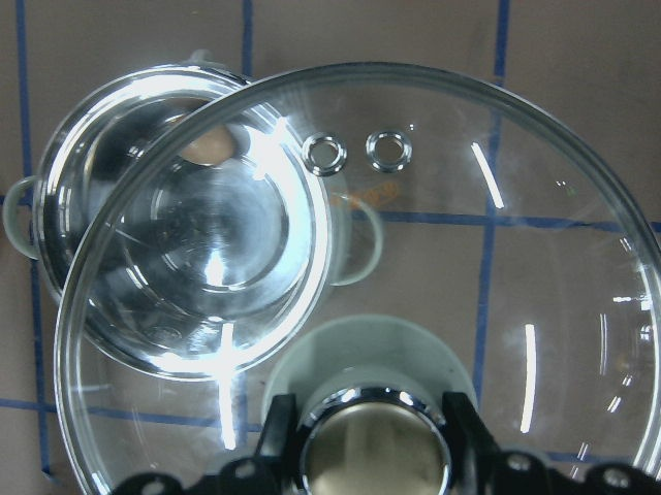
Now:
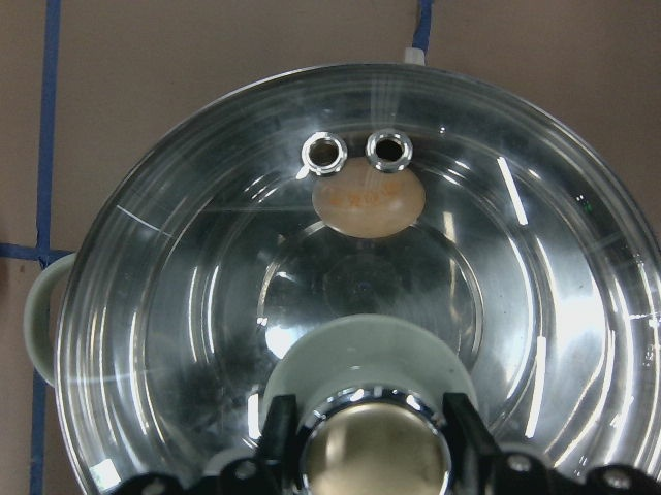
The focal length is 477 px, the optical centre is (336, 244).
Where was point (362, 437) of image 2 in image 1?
moved
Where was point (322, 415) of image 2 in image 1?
moved
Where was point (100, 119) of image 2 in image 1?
[57, 110]
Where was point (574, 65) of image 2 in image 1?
[348, 47]
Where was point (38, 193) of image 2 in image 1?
[24, 161]
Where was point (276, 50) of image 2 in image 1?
[160, 55]
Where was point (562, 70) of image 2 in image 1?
[340, 51]
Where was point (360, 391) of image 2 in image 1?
moved
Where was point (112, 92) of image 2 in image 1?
[62, 92]
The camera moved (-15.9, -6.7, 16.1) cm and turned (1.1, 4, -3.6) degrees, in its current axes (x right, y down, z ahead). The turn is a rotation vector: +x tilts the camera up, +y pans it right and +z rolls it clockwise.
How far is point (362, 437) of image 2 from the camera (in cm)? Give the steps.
Same point in image 1: it moved, so can't triangulate
Depth by eye ≈ 12.7 cm
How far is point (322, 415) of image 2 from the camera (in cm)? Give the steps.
Same point in image 1: it moved, so can't triangulate
Depth by eye ≈ 13.1 cm
